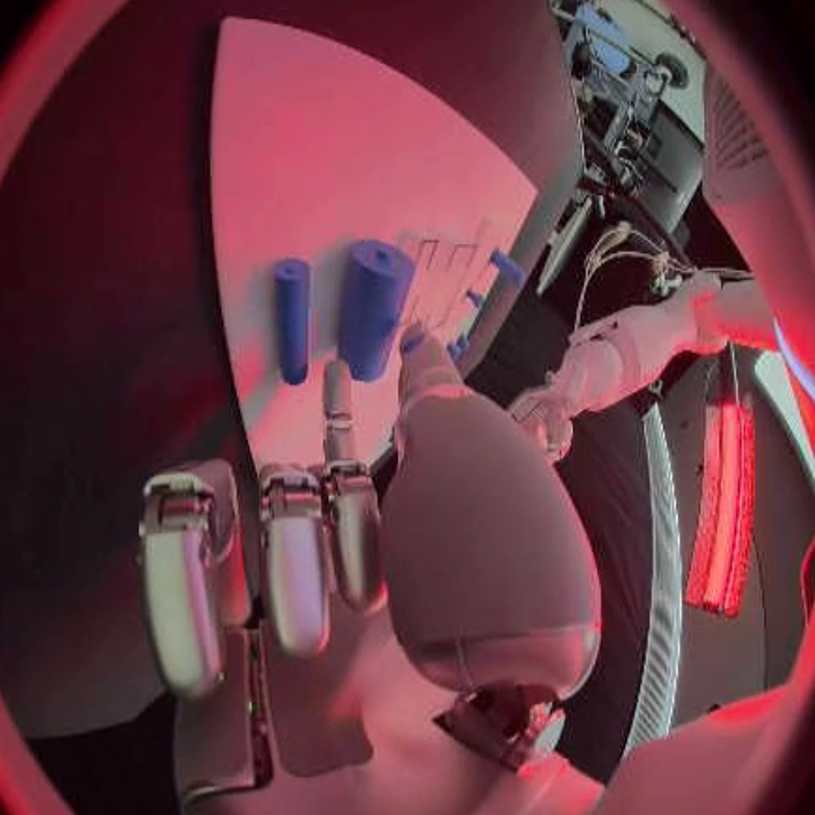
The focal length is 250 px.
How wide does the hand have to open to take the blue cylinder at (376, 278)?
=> 3.0 centimeters
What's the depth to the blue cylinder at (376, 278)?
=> 10.6 centimeters
